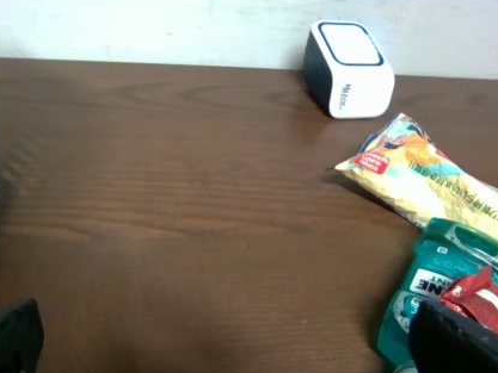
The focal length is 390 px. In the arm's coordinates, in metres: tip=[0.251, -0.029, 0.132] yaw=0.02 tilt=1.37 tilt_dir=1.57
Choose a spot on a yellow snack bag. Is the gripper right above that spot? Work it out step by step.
Yellow snack bag: at (460, 190)
Spot straight below the gripper: below the picture
Error right in the picture ≈ 0.209 m
Error up in the picture ≈ 0.196 m
Picture right, in the arm's axes = (cos(yaw), sin(yaw)) = (cos(0.02), sin(0.02)) = (1.000, 0.020)
Picture up, in the arm's axes = (-sin(yaw), cos(yaw)) = (-0.020, 1.000)
Move = error right × picture right + error up × picture up = 0.209 × (1.000, 0.020) + 0.196 × (-0.020, 1.000) = (0.205, 0.200) m
Goal = tip + move = (0.251, -0.029) + (0.205, 0.200) = (0.456, 0.171) m
Length of the move = √(0.205² + 0.200²) = 0.286 m
Lined up (within 0.02 m)? 0.286 ≥ 0.02, so no
